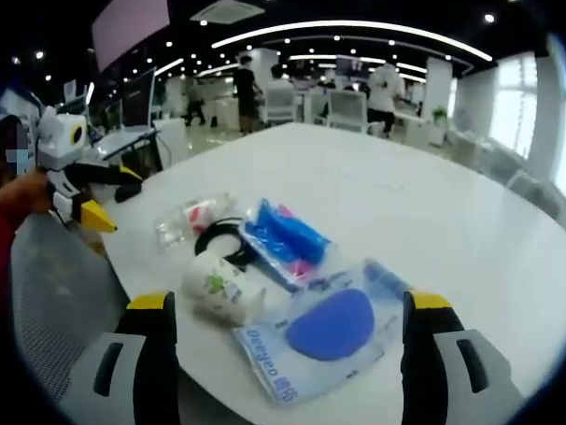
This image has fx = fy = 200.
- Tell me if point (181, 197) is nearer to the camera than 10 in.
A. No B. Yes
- A
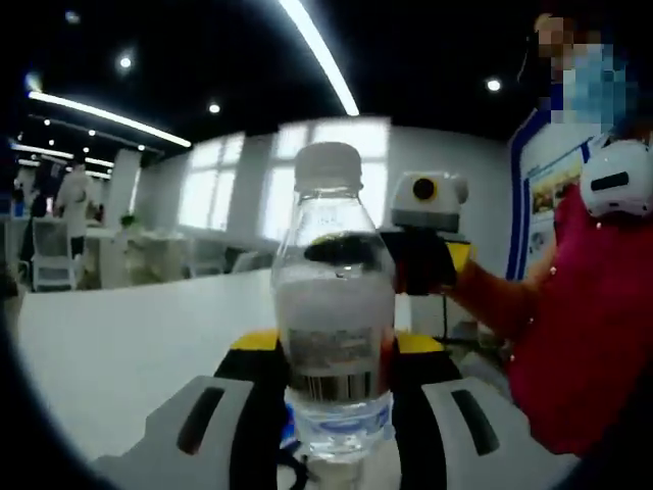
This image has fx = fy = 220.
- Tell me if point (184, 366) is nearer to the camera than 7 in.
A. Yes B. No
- B
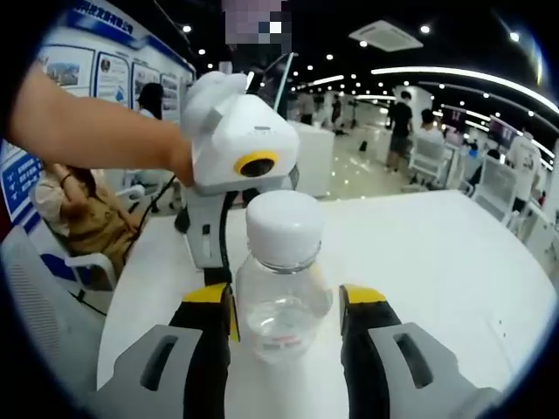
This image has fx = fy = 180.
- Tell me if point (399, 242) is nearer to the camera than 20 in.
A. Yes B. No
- A
